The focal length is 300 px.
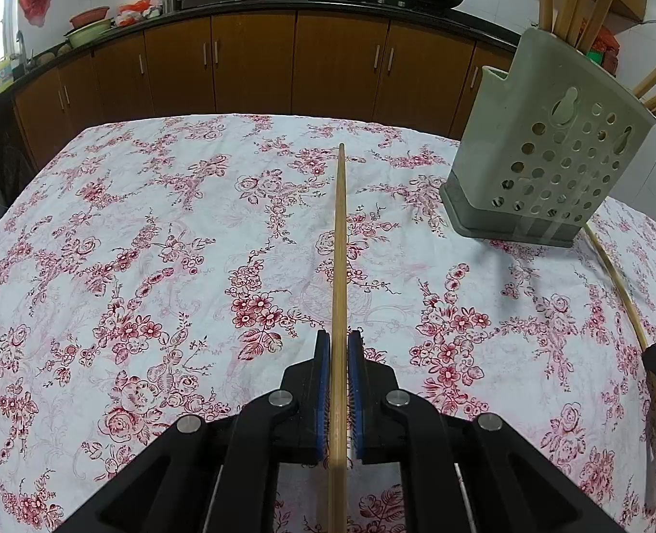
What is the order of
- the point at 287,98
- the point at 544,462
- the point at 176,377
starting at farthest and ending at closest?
the point at 287,98, the point at 176,377, the point at 544,462

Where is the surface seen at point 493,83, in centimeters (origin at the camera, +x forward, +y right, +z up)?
(12.6, 9.3, 10.5)

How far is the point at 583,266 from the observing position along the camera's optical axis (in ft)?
0.589

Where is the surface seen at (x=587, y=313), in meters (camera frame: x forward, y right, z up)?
(0.149, 0.183, -0.034)

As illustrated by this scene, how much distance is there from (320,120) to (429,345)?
0.242 meters

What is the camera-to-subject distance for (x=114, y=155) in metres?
0.223

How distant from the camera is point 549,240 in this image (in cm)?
18.6

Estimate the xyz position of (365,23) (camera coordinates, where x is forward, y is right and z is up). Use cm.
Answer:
(88.0, 13.8, 96.4)

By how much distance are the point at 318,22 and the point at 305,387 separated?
1.290 metres

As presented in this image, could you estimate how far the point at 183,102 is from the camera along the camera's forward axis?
1163 mm

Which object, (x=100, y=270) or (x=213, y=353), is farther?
(x=100, y=270)

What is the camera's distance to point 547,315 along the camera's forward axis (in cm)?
14.6

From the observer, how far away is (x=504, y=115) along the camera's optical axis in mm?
124

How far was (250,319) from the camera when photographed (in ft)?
0.441

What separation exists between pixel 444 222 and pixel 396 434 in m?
0.157

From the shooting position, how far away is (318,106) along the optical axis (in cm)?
119.0

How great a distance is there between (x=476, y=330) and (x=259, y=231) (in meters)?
0.133

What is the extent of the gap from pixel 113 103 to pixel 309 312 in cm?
176.6

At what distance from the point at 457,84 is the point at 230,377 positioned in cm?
137.9

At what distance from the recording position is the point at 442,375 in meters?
0.123

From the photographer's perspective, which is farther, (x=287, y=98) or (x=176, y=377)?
(x=287, y=98)

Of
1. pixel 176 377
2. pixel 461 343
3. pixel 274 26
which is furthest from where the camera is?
pixel 274 26
